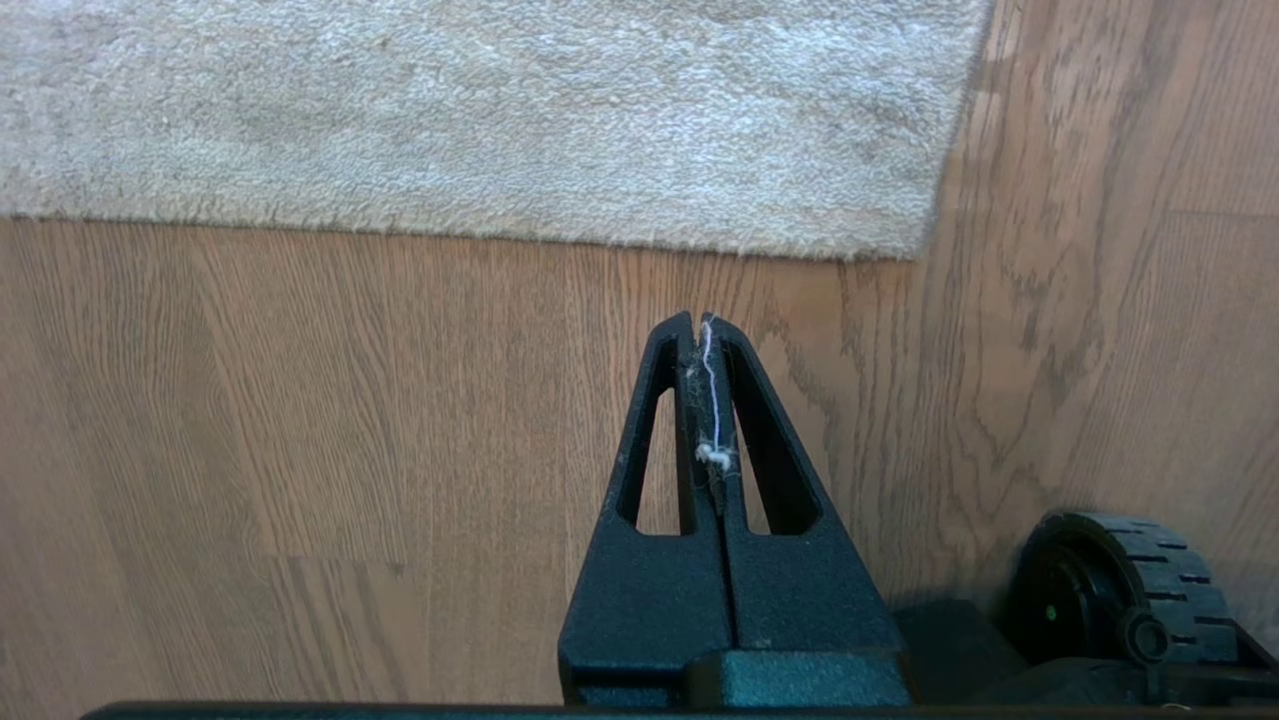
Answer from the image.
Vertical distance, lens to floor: 43 centimetres.
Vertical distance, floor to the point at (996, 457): 0 centimetres.
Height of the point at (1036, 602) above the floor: 4 centimetres.
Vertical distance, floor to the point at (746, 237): 3 centimetres.
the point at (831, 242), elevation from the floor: 3 centimetres.
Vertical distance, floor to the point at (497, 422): 0 centimetres.
